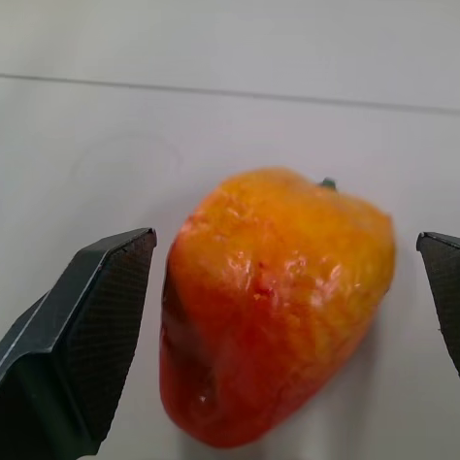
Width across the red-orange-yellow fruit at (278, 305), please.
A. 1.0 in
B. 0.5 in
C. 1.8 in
C.
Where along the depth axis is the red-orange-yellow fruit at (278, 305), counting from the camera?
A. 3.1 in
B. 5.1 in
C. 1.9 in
A.
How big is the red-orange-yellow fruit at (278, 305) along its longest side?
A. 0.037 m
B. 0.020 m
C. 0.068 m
C.
